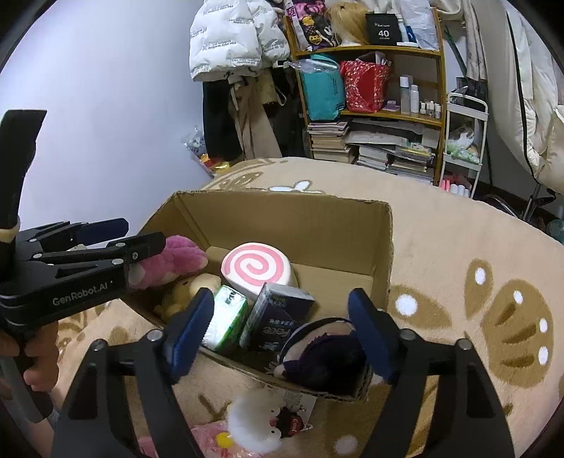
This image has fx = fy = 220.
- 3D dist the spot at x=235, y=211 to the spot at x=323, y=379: 188 mm
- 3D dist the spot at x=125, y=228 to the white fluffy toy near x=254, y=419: 207 mm
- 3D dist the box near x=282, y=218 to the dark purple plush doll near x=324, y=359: 144 mm
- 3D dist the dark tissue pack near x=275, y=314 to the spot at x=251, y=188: 342 mm
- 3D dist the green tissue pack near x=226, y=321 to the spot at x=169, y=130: 1222 mm
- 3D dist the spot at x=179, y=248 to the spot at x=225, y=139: 994 mm
